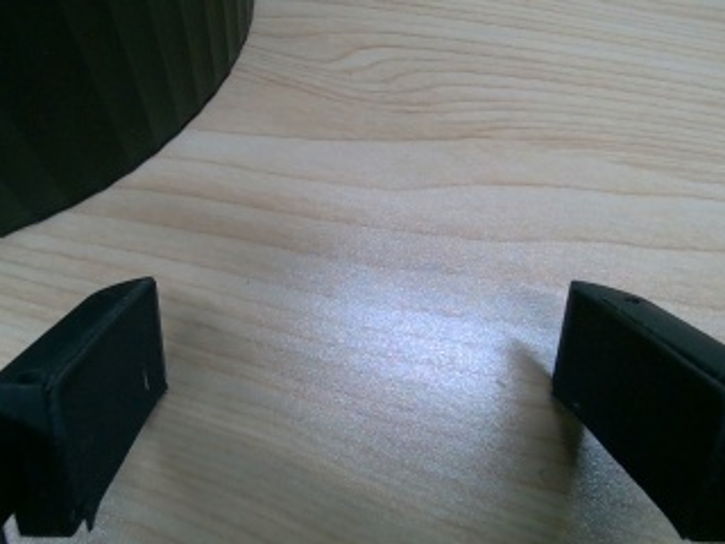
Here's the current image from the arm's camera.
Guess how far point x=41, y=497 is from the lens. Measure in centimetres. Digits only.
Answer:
6
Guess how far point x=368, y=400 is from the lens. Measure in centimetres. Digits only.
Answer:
10
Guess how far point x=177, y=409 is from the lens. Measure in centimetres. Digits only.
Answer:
10
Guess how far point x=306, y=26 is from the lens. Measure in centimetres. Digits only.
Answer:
16
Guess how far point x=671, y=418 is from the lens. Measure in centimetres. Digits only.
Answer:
7
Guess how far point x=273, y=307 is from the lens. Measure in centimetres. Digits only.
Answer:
11
